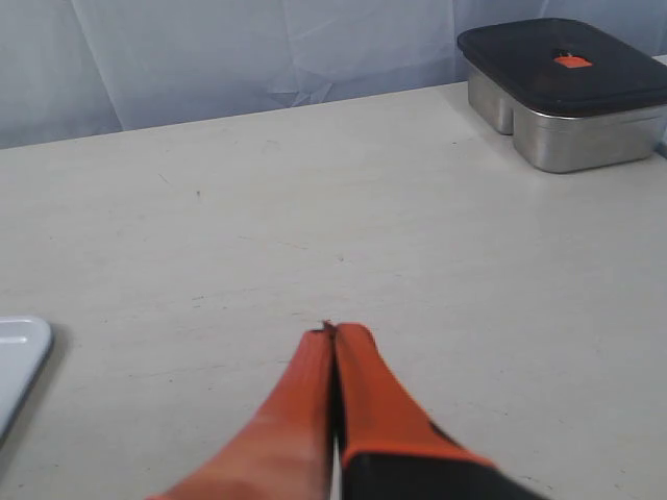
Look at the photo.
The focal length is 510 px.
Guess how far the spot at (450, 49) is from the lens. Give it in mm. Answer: approx. 699 mm
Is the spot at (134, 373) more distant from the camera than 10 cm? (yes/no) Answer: yes
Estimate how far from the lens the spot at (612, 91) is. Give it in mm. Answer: approx. 450 mm
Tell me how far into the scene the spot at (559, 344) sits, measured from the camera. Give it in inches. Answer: approx. 13.0 in
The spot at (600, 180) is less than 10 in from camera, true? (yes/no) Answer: no
